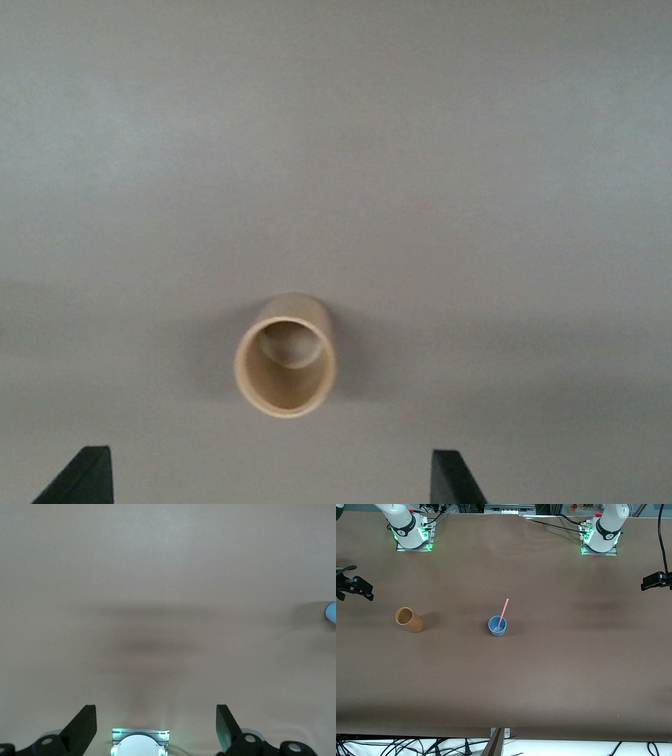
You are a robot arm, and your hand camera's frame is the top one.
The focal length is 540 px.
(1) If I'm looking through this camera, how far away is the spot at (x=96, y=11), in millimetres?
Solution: roughly 518 mm
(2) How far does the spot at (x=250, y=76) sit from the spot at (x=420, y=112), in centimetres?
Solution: roughly 16.9 cm
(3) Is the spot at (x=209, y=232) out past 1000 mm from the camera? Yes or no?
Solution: no
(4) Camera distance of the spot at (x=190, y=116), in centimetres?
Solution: roughly 53.1 cm
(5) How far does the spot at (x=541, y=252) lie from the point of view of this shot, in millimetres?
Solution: roughly 552 mm
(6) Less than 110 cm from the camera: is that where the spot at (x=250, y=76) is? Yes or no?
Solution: yes
